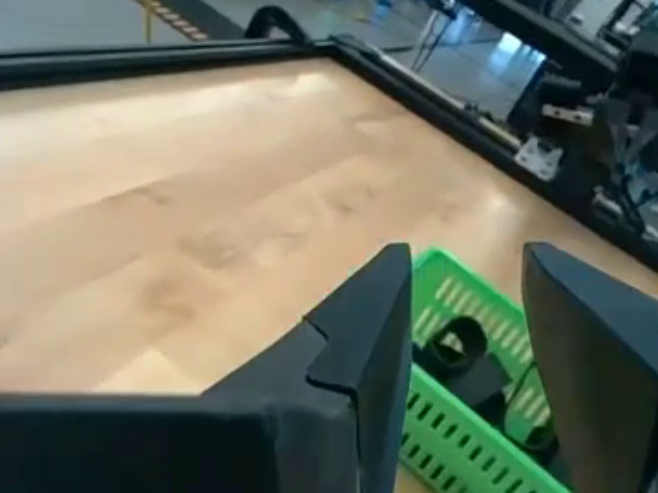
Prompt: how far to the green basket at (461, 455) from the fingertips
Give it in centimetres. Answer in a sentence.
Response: The green basket is located 18.6 cm from the end effector's fingertips.

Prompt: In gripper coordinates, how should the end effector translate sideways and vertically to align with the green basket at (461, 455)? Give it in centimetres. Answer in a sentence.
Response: It's 1.2 cm to the right and 15.1 cm down in the gripper's frame.

